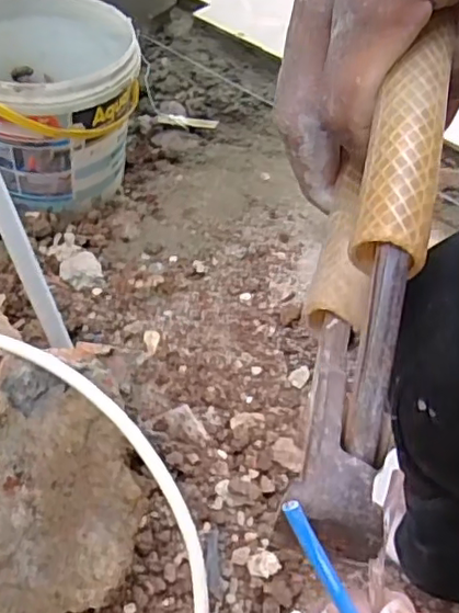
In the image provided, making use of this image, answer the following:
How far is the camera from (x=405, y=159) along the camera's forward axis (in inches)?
6.29

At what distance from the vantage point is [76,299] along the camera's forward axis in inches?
25.82

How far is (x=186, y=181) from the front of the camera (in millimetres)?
808

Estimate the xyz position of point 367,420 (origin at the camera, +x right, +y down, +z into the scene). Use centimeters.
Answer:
(2.9, 2.4, 14.3)

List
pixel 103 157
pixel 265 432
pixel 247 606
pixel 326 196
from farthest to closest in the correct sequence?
pixel 103 157 > pixel 265 432 > pixel 247 606 > pixel 326 196

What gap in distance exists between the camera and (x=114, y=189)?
2.632 ft

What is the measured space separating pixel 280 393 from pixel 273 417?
27mm

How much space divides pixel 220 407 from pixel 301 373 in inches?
3.32

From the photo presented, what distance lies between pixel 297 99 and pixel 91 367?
0.290m

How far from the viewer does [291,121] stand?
0.206 metres

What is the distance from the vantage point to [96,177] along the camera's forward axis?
728 millimetres

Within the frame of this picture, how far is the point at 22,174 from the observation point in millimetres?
687

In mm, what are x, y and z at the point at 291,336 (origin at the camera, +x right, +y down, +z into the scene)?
(59, 26, 632)

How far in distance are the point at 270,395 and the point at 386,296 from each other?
1.485 ft

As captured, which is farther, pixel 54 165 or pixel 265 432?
pixel 54 165

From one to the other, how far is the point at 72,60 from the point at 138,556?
0.584 m

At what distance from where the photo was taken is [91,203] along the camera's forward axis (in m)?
0.750

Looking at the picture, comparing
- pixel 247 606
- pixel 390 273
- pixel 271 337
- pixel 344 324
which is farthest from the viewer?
pixel 271 337

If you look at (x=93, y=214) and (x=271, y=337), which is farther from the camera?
(x=93, y=214)

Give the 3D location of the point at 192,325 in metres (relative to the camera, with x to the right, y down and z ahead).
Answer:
(-0.037, 0.017, 0.648)

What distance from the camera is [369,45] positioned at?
0.559 ft

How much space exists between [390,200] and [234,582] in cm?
42.0

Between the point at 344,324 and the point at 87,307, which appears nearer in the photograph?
the point at 344,324
